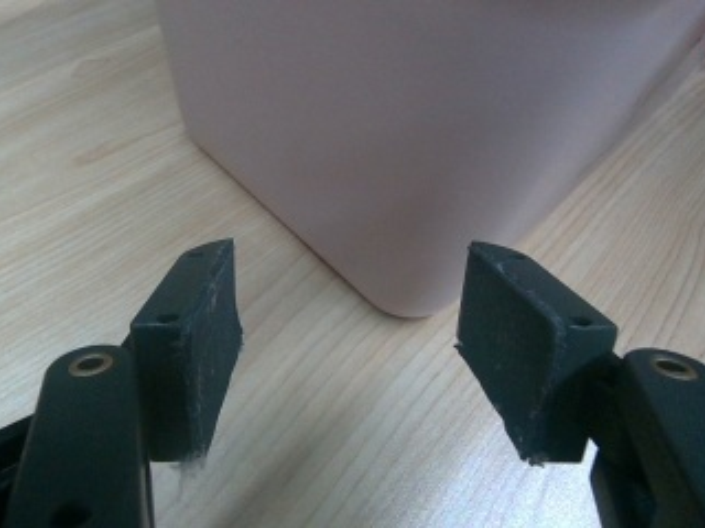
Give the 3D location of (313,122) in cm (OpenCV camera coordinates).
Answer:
(-1.1, -4.1, 13.6)

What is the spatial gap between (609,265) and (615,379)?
0.465 feet

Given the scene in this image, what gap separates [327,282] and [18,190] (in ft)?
0.440

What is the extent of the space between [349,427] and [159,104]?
0.174 meters

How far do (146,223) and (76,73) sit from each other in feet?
0.355

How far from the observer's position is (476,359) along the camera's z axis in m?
0.102

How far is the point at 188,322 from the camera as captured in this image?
0.234ft

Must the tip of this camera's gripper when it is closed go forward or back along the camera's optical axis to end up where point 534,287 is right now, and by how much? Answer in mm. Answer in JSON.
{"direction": "back", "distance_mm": 26}

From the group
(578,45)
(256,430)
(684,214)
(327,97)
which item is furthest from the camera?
(684,214)

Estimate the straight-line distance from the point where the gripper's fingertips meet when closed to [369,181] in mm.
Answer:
38

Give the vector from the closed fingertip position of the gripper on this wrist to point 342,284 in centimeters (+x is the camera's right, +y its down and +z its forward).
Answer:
(-0.3, 0.0, 6.7)

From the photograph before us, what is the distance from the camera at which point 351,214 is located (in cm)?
15.1

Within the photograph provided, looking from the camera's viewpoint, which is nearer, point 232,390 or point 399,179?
point 399,179

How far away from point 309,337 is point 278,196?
2.11 inches

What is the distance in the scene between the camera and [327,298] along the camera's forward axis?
0.178 metres

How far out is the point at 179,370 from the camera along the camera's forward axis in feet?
0.233

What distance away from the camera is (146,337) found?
0.069m

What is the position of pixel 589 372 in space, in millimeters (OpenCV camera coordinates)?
(37, 17, 79)

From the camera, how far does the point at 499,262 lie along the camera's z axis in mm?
96

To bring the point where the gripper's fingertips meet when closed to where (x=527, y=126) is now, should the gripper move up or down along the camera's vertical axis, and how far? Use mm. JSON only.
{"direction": "up", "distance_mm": 35}

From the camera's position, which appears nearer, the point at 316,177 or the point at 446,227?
the point at 446,227

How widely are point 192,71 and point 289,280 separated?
0.085 metres

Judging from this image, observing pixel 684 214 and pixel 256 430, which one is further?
pixel 684 214

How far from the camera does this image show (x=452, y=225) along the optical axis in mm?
129

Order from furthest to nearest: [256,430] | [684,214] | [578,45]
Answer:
[684,214] → [256,430] → [578,45]

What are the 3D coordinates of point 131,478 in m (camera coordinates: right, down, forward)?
(-0.023, 0.023, 0.048)

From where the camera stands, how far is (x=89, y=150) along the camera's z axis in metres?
0.202
